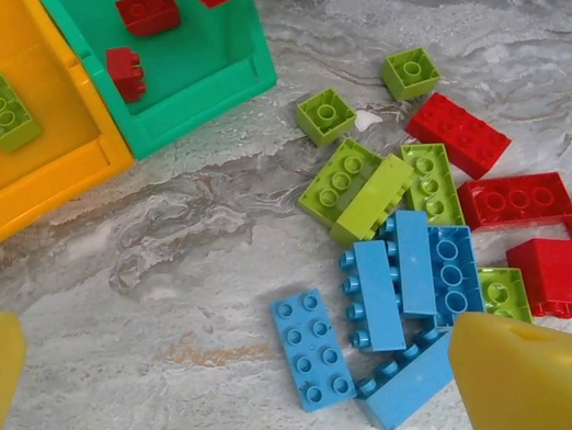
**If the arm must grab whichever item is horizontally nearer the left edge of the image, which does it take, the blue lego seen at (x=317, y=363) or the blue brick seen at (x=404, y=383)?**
the blue lego

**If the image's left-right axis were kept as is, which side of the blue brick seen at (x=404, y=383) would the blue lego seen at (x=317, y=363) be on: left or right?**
left

